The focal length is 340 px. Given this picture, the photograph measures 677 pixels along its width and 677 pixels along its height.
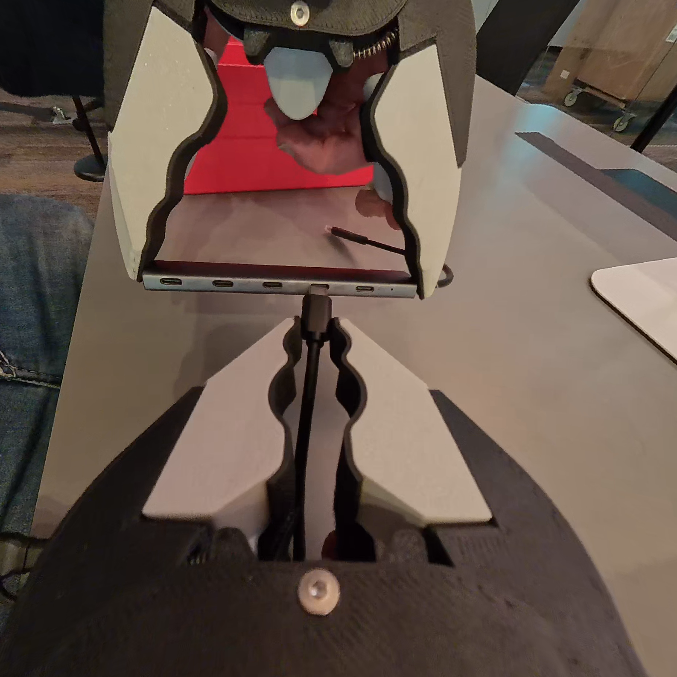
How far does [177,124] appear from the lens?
12.2 centimetres

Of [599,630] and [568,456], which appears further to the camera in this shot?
[568,456]

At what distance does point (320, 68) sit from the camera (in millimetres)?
139

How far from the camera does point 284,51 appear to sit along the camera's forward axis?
13.3cm

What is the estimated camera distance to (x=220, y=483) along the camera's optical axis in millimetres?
66

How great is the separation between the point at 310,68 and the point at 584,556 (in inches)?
6.70

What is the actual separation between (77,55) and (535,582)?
0.315 m

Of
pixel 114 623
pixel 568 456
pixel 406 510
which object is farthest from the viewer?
pixel 568 456

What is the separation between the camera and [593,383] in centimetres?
24.5

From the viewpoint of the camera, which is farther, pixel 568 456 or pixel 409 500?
pixel 568 456

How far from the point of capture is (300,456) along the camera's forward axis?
12.7cm

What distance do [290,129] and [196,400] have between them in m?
0.154

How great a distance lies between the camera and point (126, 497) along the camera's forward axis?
6.2 centimetres

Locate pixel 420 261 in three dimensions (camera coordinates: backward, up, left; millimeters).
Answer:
(-155, 33, -35)

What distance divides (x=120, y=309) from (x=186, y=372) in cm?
7.2

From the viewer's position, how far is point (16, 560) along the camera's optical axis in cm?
11.8

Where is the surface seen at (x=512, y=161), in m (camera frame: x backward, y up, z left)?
(-0.500, 0.239, -0.235)

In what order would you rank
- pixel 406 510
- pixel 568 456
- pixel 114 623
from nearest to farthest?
pixel 114 623, pixel 406 510, pixel 568 456

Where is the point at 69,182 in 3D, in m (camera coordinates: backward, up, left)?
(-1.561, 0.722, 1.255)

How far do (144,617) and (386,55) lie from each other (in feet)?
0.597

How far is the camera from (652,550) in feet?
0.576

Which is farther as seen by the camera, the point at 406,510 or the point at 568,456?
the point at 568,456

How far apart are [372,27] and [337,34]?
1.1 cm
